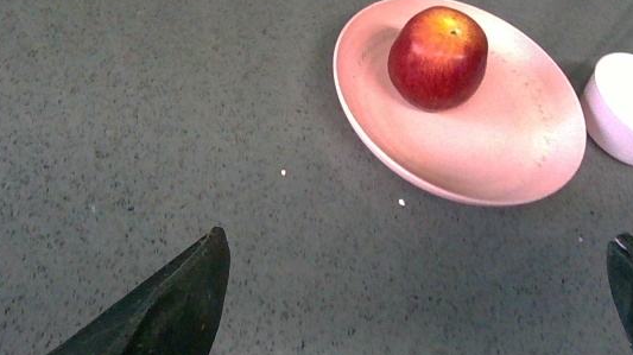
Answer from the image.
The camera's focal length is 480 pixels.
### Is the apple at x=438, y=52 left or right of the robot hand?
right

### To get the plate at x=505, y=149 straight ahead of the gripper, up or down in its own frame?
down

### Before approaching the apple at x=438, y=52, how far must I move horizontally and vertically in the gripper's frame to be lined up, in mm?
41 right, then 41 down

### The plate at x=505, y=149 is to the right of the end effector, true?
Yep

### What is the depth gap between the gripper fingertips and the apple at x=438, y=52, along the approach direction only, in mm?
254

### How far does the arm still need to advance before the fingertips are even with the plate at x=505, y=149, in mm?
259

